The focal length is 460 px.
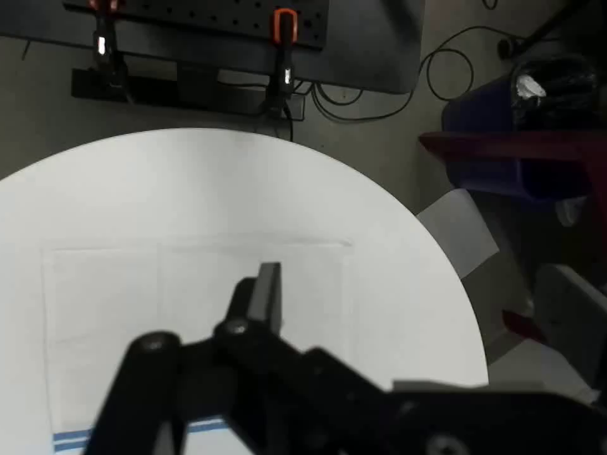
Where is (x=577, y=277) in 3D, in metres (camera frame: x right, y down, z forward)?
(0.086, 0.016, 0.143)

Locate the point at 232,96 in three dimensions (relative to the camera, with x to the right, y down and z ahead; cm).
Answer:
(-17.6, -32.6, 115.8)

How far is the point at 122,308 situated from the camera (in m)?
0.614

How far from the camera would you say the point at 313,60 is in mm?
594

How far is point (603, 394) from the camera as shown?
0.086m

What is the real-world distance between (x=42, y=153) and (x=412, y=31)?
1.048 meters

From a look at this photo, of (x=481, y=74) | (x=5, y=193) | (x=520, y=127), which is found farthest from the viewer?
(x=481, y=74)

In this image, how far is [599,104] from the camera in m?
1.110

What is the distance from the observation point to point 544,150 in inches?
39.27

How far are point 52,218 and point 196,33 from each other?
29.0 centimetres

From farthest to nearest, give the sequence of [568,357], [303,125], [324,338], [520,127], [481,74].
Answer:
[481,74] → [303,125] → [520,127] → [324,338] → [568,357]

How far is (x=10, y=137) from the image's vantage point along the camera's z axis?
1.233 metres

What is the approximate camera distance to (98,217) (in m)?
0.600

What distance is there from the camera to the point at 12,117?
1232 millimetres

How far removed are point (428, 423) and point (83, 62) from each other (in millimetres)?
1412

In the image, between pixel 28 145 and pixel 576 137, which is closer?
pixel 576 137

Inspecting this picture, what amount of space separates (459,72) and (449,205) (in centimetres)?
46.7

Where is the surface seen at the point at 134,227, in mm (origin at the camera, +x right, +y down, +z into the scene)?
(-220, 0, 611)

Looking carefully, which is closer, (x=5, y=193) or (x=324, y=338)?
(x=5, y=193)

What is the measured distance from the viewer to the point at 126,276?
0.612 meters

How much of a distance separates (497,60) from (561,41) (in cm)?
19.3

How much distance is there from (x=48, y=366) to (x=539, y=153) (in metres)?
1.005
